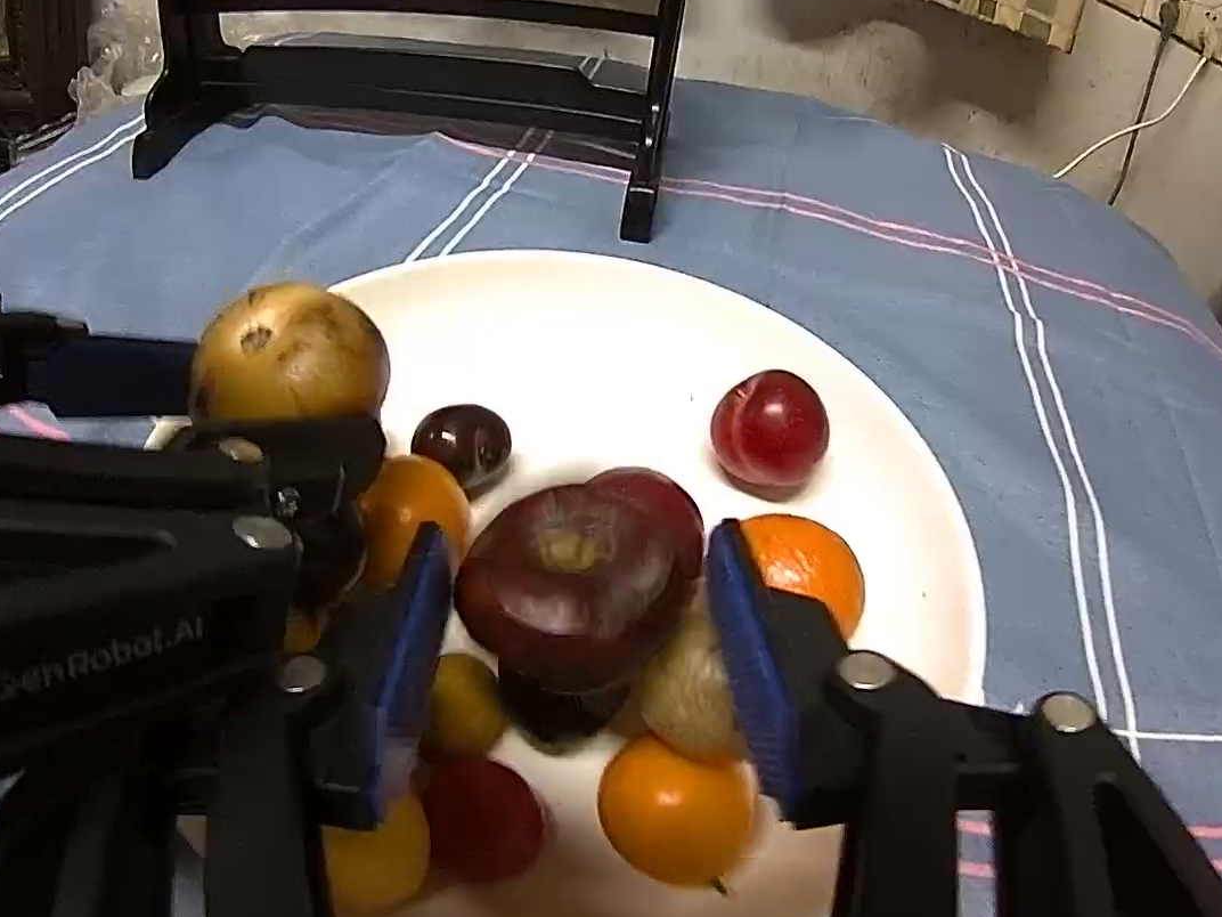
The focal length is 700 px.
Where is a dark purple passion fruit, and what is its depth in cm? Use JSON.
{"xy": [581, 579], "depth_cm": 10.4}
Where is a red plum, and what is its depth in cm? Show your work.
Location: (767, 430)
Opposite edges: (735, 484), (804, 381)
Size in the image = √((804 - 735)² + (484 - 381)²) = 124 px
Real size ≈ 4.0 cm
Distance = focal length × real size / size in the image = 700 × 4.0 / 124 = 22.6 cm
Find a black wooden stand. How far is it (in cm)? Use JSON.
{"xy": [410, 95], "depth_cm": 41.7}
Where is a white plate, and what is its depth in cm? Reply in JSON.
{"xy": [618, 323], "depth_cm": 27.3}
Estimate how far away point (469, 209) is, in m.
0.379
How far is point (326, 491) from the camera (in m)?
0.116
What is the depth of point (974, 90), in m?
0.860
